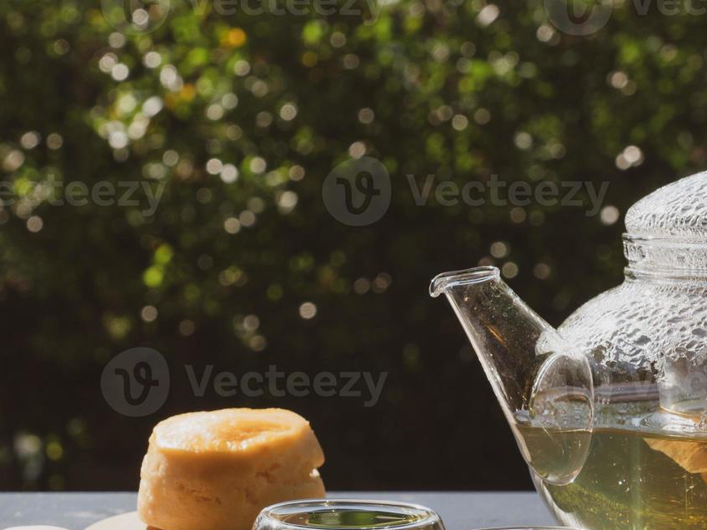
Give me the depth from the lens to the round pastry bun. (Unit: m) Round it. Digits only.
0.73
